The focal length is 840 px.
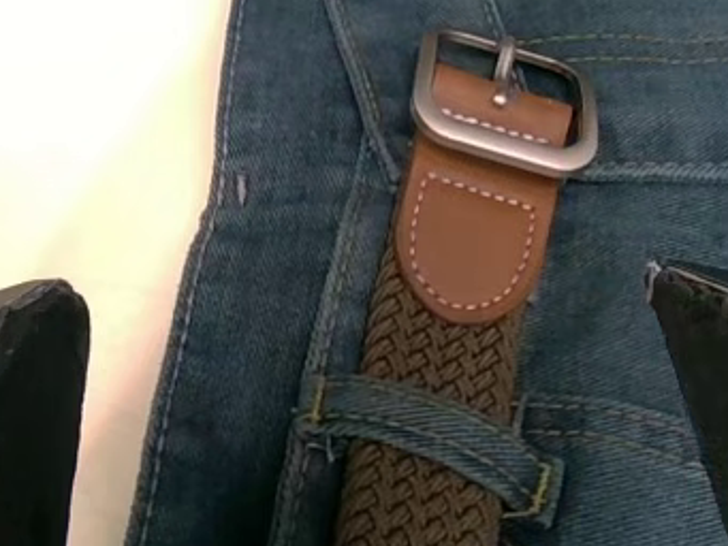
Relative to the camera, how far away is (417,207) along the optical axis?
0.551 ft

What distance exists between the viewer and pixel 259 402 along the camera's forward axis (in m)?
0.165

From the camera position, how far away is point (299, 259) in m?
0.179

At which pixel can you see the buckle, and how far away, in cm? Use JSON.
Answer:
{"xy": [504, 105], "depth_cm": 17.6}

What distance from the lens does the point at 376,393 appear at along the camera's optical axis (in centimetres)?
15.2

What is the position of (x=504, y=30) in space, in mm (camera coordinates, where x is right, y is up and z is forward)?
(34, 58, 201)

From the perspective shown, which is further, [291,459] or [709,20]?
[709,20]

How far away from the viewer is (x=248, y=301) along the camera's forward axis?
175mm

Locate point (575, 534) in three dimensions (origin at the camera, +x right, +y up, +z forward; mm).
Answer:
(36, -45, 149)

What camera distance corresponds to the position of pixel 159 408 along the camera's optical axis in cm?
16.3

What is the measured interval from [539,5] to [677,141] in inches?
1.94

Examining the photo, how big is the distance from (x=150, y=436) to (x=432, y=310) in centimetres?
6.0

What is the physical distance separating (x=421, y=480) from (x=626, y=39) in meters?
0.120

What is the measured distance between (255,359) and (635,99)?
0.103 m

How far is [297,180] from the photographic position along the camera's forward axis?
7.38 inches

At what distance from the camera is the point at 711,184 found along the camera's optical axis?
183 millimetres
